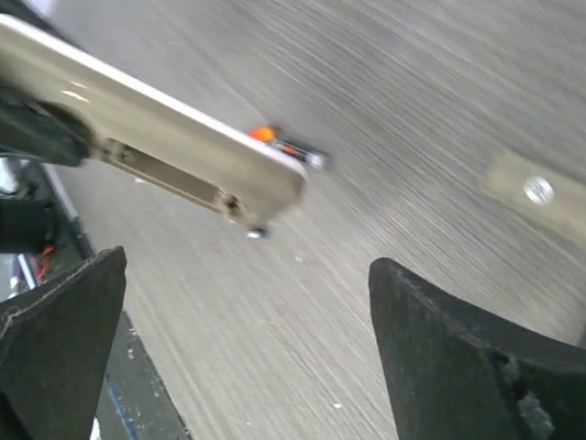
Prompt: Which is closer to where the photo was taken from, the point at (180, 305) or the point at (508, 381)?
Response: The point at (508, 381) is nearer.

Prompt: Could you estimate how far the point at (500, 322) is from the camera (millimeters)?
Response: 94 millimeters, roughly.

Prompt: nearer the camera? the point at (140, 218) or the point at (76, 163)
Response: The point at (76, 163) is nearer.

Prompt: Tell me how far into the scene the point at (214, 56) sits, measured from the camera. Measure in millimeters.
Response: Its depth is about 390 millimeters.

